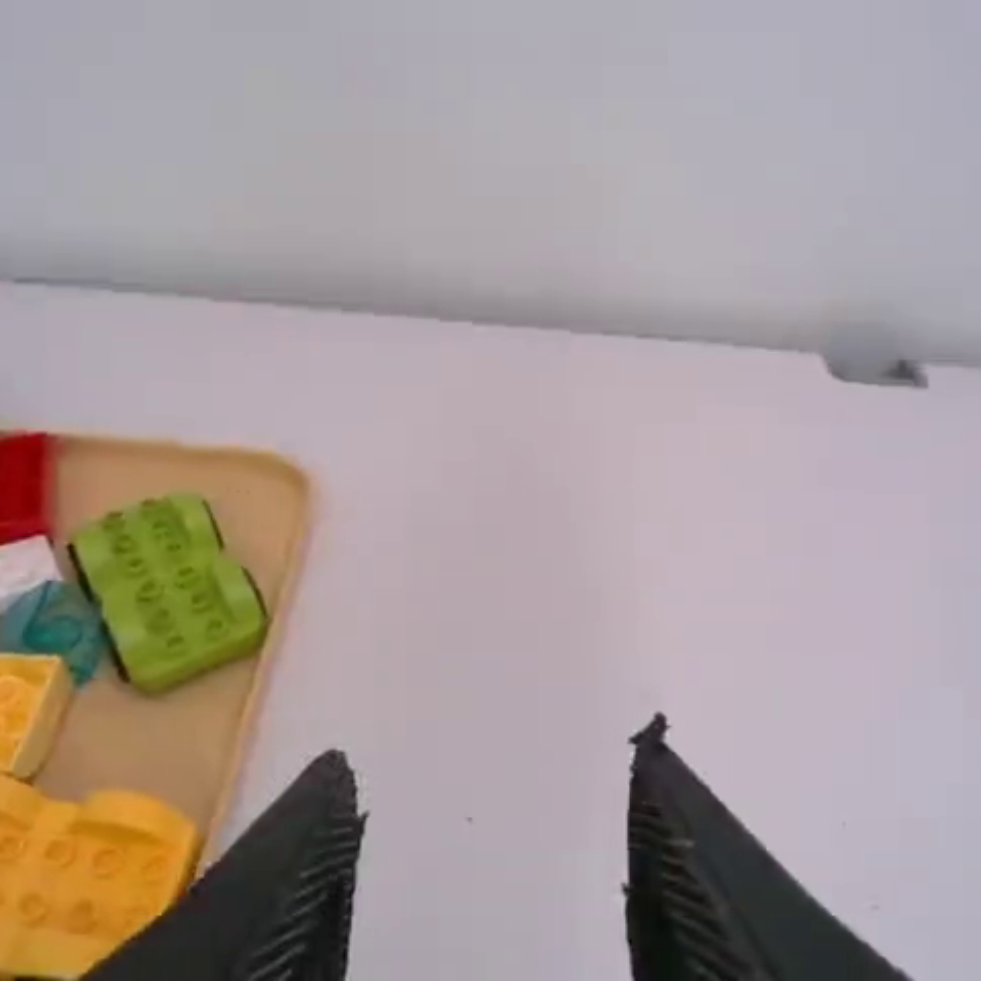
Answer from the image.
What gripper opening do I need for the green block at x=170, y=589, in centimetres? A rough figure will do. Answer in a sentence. The width across the green block at x=170, y=589 works out to 6 centimetres.
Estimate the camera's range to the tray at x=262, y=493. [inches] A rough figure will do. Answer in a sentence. The tray at x=262, y=493 has a depth from the camera of 16 inches.
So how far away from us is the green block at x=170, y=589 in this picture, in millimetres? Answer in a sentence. From the viewpoint of this photo, the green block at x=170, y=589 is 341 millimetres away.
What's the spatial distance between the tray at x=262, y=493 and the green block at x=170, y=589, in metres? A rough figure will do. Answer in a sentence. The segment joining the tray at x=262, y=493 and the green block at x=170, y=589 has a length of 0.08 metres.
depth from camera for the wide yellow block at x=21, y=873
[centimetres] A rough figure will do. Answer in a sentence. The wide yellow block at x=21, y=873 appears at a camera distance of 25 centimetres.
